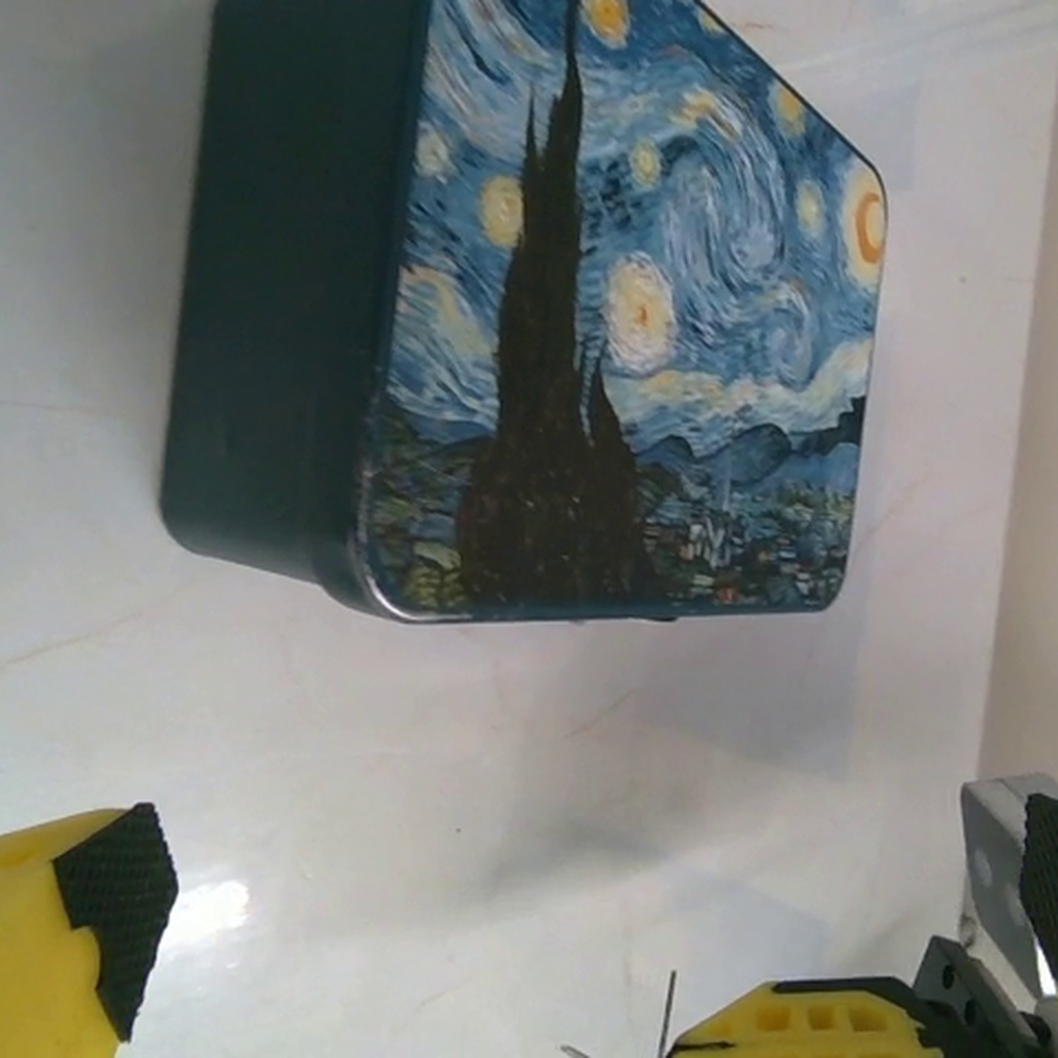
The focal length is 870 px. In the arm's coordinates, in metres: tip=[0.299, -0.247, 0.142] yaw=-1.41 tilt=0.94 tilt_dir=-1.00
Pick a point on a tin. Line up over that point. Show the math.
Tin: pixel (620, 331)
Where the gripper would land: (102, 663)
Offset right in the image ≈ 0.069 m
Offset up in the image ≈ 0.063 m
Image right, in the arm's axes = (cos(yaw), sin(yaw)) = (cos(-1.41), sin(-1.41)) = (0.160, -0.987)
Image up, in the arm's axes = (-sin(yaw), cos(yaw)) = (0.987, 0.160)
Move = offset right × image right + offset up × image up = 0.069 × (0.160, -0.987) + 0.063 × (0.987, 0.160) = (0.073, -0.058) m
New position = tip + move = (0.299, -0.247) + (0.073, -0.058) = (0.372, -0.305) m
Length of the move = √(0.073² + (-0.058)²) = 0.093 m
Lined up before moving (within 0.02 m)? 0.093 ≥ 0.02, so no
